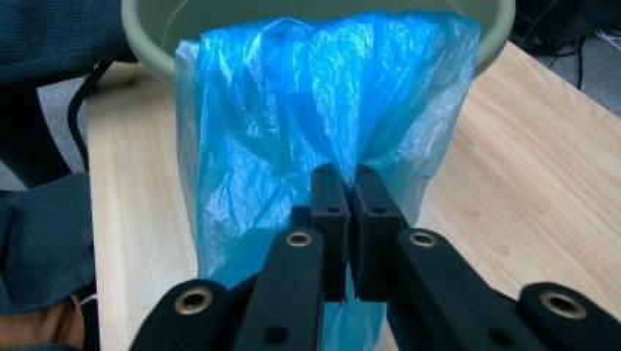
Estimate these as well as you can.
### ok so point (90, 271) and point (577, 31), which one is further away from the camera in this shot
Point (577, 31)

### At what distance from the camera does point (145, 25) appear?
About 6.8 inches

### Which is more close to camera, point (148, 187) or point (305, 313)?
Point (305, 313)

### depth from camera for point (93, 163)
About 14.0 inches

